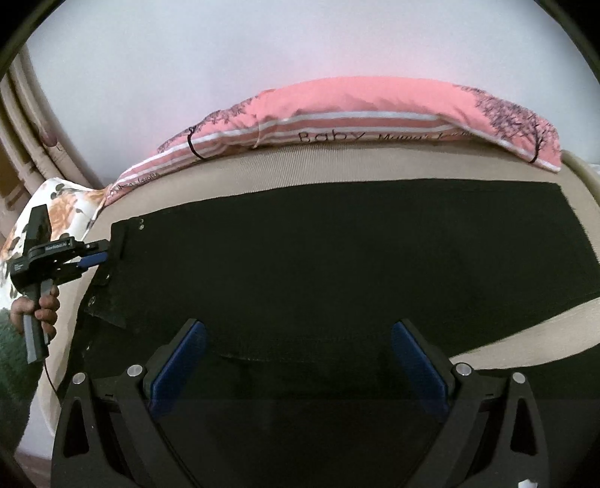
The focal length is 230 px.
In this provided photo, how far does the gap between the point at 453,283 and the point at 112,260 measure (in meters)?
0.420

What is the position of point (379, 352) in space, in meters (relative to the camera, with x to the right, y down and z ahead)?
(0.054, 0.065, 0.140)

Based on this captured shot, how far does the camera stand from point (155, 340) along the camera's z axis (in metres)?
0.182

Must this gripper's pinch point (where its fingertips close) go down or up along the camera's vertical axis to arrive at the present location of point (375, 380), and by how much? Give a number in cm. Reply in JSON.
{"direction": "down", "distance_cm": 4.3}

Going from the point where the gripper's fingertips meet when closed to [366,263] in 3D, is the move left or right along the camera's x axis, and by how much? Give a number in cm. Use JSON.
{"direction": "right", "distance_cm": 5.4}

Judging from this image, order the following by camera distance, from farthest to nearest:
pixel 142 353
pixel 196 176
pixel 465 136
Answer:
pixel 196 176 > pixel 465 136 > pixel 142 353

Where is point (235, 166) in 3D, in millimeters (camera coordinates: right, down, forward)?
(-97, -135, 327)

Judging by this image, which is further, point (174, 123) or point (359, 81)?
point (174, 123)

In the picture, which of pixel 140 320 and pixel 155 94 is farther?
pixel 155 94

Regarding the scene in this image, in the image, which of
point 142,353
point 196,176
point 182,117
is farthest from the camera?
point 182,117

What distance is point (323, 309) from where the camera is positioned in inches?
6.71

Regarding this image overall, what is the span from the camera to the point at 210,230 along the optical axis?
252 millimetres

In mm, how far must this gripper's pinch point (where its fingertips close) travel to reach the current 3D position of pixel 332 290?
56

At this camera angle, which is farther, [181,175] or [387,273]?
[181,175]

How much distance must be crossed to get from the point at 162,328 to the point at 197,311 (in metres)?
0.045

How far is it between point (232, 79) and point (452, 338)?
551mm

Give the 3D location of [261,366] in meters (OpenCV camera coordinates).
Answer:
(-0.027, 0.078, 0.149)

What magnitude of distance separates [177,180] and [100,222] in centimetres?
28.2

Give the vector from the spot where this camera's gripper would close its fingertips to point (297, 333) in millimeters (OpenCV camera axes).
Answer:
(-2, 20, 32)

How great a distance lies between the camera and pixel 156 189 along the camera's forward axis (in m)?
0.373

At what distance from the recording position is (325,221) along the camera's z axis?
0.726 ft

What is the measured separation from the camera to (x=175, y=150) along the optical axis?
0.342 meters

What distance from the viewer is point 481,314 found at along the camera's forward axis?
13.6cm

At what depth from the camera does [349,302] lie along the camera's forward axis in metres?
0.170

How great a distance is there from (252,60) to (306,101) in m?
0.225

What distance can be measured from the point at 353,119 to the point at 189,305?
28.3 centimetres

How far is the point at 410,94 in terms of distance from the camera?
0.217 meters
